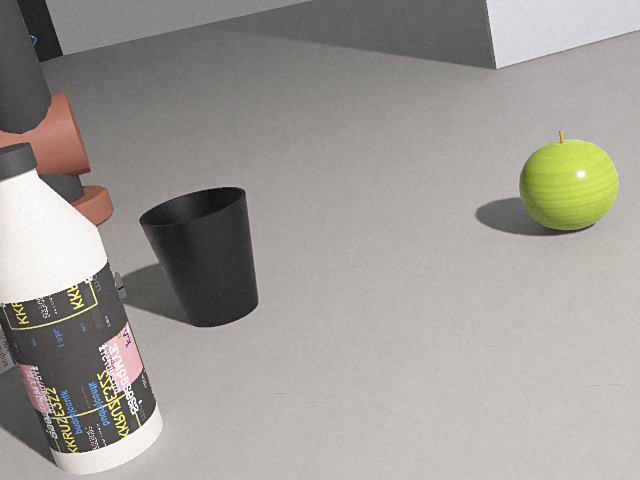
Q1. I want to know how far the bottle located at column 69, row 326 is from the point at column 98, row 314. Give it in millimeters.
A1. About 18 mm

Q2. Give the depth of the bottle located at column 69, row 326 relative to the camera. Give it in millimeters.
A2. About 446 mm

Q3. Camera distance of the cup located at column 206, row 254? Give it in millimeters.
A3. About 606 mm

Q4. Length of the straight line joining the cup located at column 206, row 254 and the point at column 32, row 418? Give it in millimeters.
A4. About 168 mm

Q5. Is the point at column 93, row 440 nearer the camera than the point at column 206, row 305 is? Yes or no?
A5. Yes

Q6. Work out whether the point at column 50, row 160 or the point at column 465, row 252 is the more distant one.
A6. The point at column 50, row 160

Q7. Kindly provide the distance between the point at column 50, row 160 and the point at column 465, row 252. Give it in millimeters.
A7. About 558 mm

